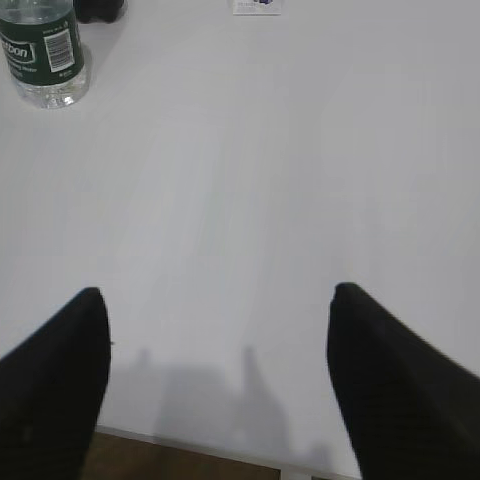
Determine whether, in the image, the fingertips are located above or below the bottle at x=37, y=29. Below.
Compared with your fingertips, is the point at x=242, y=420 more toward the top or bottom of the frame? Bottom.
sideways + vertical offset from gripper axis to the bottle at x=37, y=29 Left 12.2 centimetres; up 5.3 centimetres.
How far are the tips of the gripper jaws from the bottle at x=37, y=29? About 29.9 centimetres.
